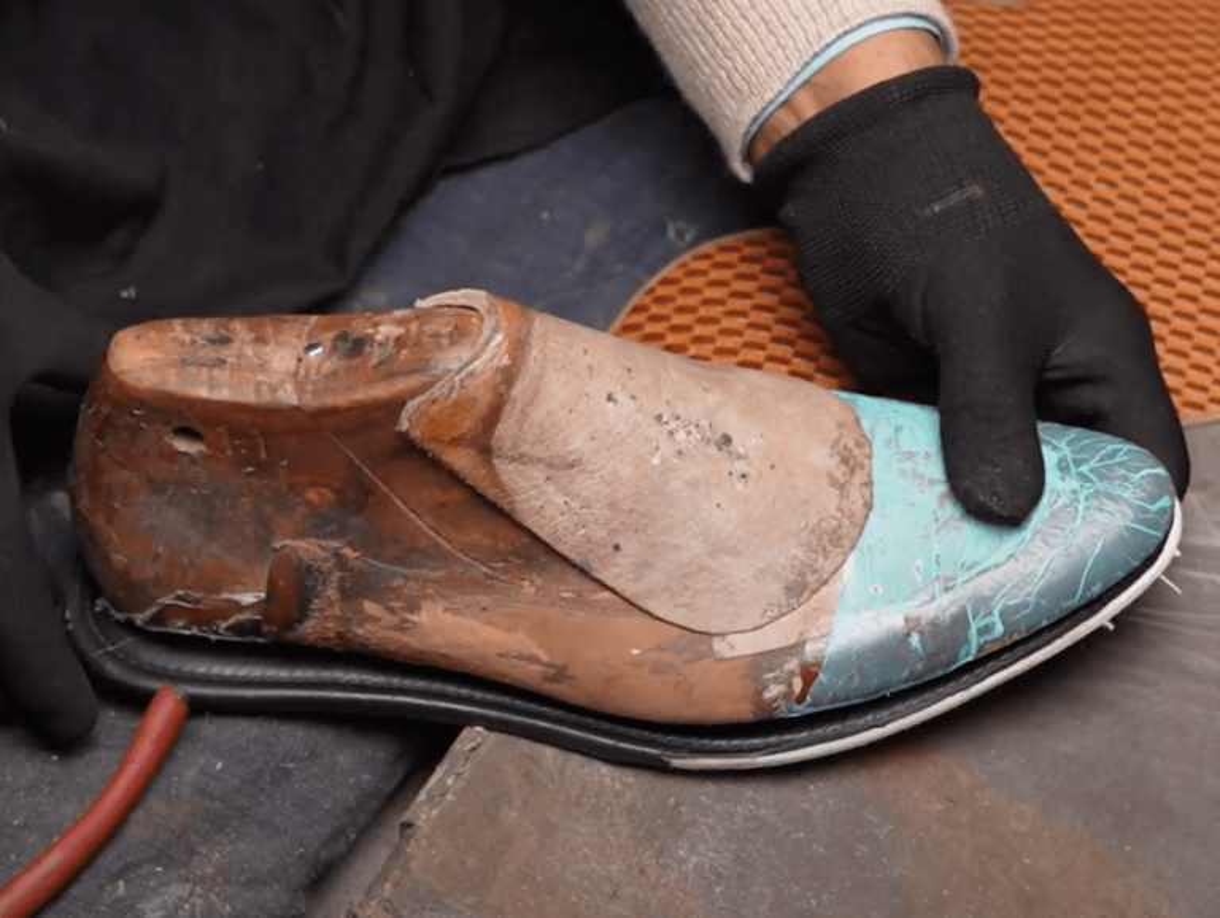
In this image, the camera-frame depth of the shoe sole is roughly 52.8 cm.
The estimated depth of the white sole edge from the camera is 52.1 cm.
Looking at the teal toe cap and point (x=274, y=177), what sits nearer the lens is the teal toe cap.
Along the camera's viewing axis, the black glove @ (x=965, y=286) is 54.7 cm out.
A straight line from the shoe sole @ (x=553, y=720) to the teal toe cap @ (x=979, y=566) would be 12.1 cm long.
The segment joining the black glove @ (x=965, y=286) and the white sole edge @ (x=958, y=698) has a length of 11.5 cm.
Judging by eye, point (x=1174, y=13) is 70.4 cm from the camera.
